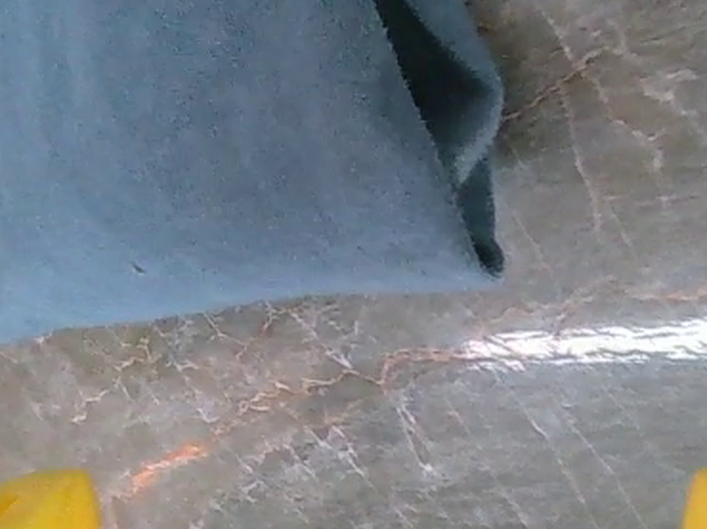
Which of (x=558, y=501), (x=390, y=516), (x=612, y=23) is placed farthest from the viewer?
(x=390, y=516)

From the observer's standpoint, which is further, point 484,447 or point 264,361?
point 264,361

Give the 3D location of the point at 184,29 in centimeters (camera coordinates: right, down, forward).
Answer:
(-2.9, -4.0, 12.6)

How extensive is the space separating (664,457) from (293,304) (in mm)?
85

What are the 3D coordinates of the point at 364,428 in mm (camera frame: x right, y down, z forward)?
(3, 39, 181)

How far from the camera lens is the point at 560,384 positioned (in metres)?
0.142

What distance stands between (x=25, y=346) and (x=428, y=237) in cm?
19.8

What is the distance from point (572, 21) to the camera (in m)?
0.111

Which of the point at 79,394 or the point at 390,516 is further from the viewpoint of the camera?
the point at 79,394

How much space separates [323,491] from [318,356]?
0.146 ft

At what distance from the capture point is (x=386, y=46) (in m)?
0.107

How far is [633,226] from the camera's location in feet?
0.394

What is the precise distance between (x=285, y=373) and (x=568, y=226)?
8.8cm

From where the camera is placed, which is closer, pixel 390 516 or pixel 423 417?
pixel 423 417

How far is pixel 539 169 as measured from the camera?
125mm

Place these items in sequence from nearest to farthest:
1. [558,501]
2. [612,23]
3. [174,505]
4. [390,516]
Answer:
[612,23] → [558,501] → [390,516] → [174,505]

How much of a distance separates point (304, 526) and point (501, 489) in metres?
0.072

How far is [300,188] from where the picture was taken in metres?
0.122

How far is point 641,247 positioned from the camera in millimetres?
121

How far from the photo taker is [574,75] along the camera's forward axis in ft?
0.376

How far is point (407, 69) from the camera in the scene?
0.390 feet

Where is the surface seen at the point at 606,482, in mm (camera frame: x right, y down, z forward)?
(50, 43, 146)

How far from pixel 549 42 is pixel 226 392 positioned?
0.133m
